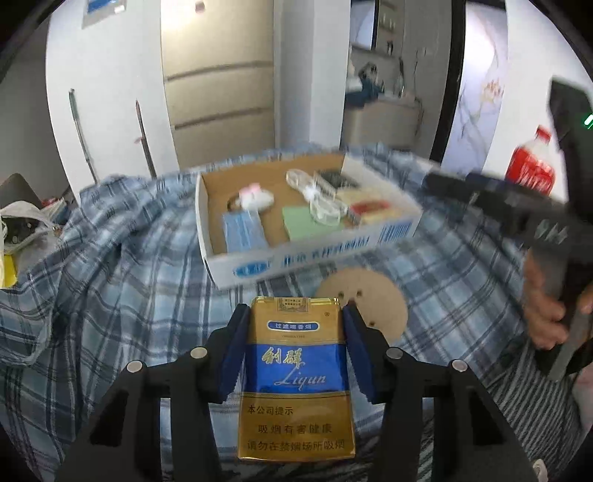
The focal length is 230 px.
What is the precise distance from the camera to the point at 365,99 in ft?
3.79

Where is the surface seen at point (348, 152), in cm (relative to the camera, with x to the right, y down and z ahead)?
(10.2, -19.1, 41.1)

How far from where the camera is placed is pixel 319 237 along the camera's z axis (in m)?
0.20

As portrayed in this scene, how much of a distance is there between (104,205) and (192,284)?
239 mm

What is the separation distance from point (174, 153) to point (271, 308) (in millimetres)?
1615

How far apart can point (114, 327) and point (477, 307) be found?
14.81 inches

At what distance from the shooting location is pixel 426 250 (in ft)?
0.82

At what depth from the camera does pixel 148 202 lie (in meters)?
0.27

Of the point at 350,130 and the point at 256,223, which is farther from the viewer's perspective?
the point at 350,130

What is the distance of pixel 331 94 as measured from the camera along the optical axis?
1118mm

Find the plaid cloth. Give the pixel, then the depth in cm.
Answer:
(129, 296), 17.2 cm

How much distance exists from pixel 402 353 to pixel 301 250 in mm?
136

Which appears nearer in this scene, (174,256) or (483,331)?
(483,331)

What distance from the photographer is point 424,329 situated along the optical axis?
0.17 meters

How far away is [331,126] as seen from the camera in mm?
1283

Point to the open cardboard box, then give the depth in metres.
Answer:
(315, 254), 0.210 metres

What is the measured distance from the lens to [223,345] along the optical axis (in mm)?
80

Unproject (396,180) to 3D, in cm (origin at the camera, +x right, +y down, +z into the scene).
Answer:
(17.4, -12.0, 35.6)

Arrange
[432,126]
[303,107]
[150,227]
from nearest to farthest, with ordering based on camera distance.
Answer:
[150,227] < [303,107] < [432,126]
